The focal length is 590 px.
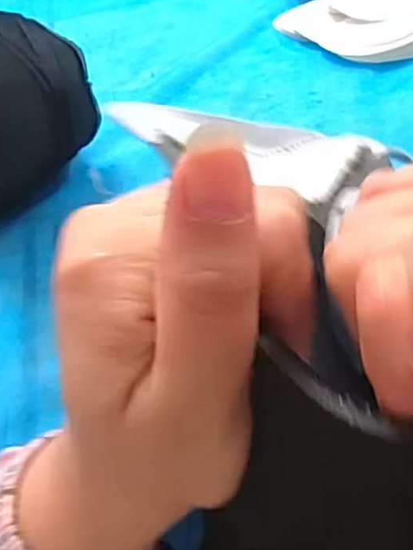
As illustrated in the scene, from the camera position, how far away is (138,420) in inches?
5.02

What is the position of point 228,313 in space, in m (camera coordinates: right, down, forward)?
(0.005, 0.007, 0.113)

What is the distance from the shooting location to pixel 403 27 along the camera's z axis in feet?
1.577

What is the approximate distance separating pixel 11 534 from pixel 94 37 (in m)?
0.480

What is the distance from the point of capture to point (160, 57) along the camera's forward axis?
52.8cm

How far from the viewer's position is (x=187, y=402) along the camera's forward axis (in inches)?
4.95

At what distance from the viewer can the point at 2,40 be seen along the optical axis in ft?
1.289

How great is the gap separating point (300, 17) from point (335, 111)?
0.389 feet

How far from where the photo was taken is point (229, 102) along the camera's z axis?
1.576 feet

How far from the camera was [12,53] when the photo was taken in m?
0.393

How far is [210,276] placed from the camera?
0.110 m

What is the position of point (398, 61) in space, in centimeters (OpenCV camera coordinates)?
(16.7, -18.6, 48.3)

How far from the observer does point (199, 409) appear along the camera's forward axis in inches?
4.99

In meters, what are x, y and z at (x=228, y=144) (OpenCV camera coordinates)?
(0.004, -0.024, 0.105)
